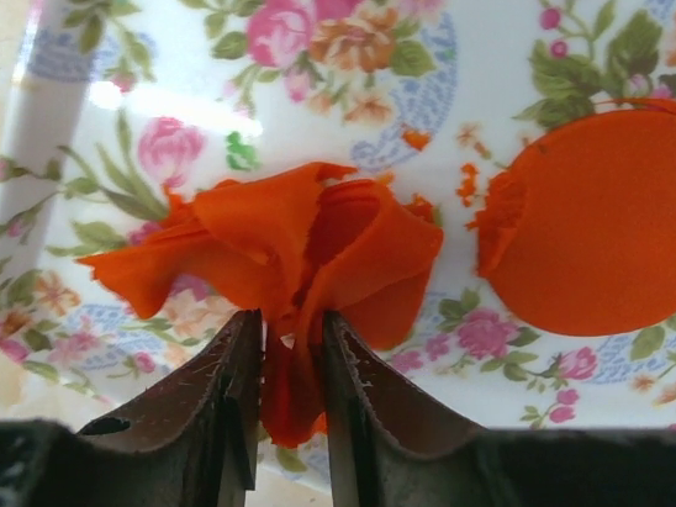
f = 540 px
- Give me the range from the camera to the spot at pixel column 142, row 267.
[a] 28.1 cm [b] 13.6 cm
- b
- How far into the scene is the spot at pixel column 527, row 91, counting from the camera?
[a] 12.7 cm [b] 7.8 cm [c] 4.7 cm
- a
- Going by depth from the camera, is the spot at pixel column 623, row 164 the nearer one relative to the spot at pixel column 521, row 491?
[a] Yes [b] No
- b
